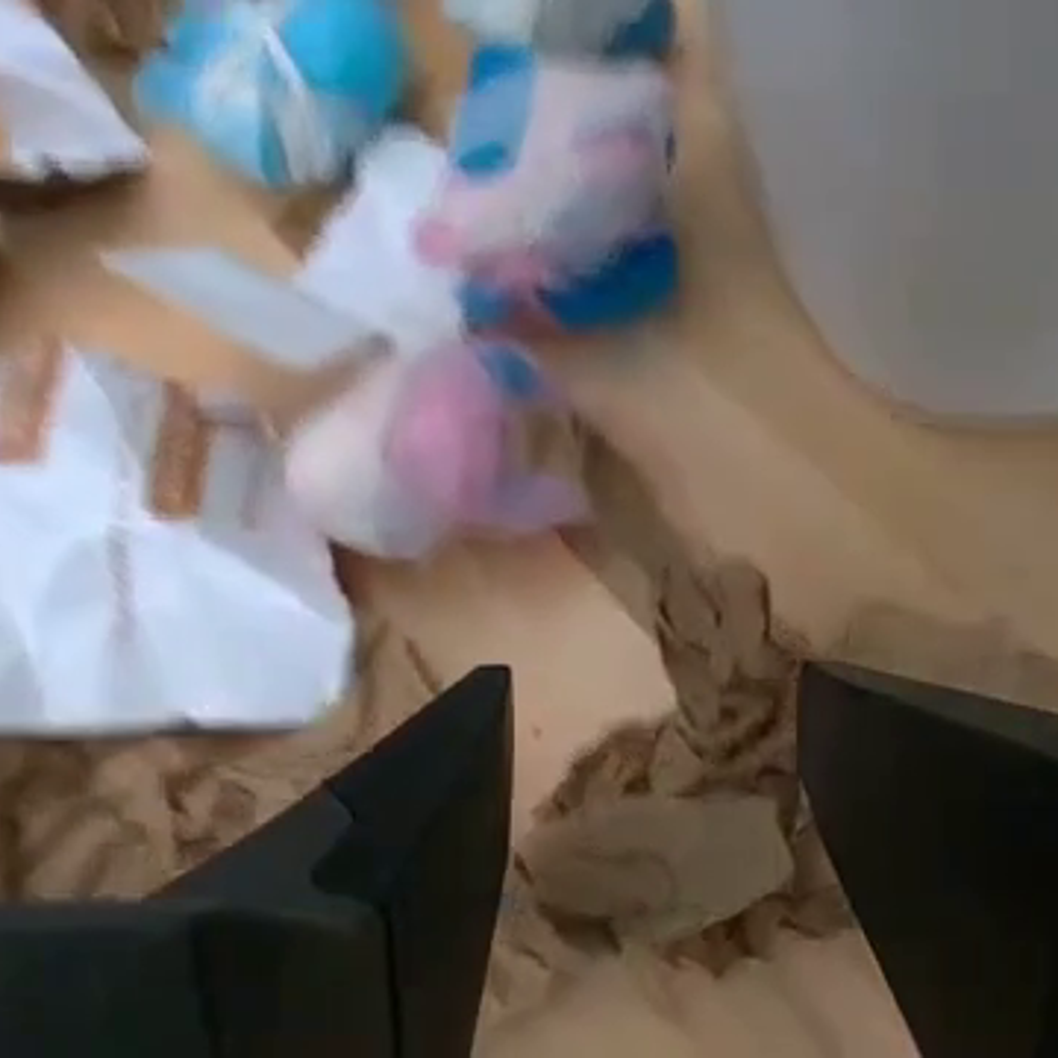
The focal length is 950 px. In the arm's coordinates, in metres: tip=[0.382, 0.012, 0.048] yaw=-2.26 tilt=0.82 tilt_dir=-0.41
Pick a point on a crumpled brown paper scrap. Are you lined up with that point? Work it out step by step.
Crumpled brown paper scrap: at (665, 839)
Going straight down, the gripper lands at: (714, 771)
Gap right in the image ≈ -0.008 m
Gap up in the image ≈ -0.011 m
Image right, in the arm's axes = (cos(yaw), sin(yaw)) = (cos(-2.26), sin(-2.26)) = (-0.636, -0.772)
Image up, in the arm's axes = (-sin(yaw), cos(yaw)) = (0.772, -0.636)
Move = gap right * image right + gap up * image up = -0.008 * (-0.636, -0.772) + (-0.011) * (0.772, -0.636) = (-0.003, 0.013) m
Target = tip + move = (0.382, 0.012) + (-0.003, 0.013) = (0.379, 0.025) m
Distance to move = sqrt((-0.003)^2 + 0.013^2) = 0.013 m
Lined up (within 0.02 m)? 0.013 < 0.02, so yes
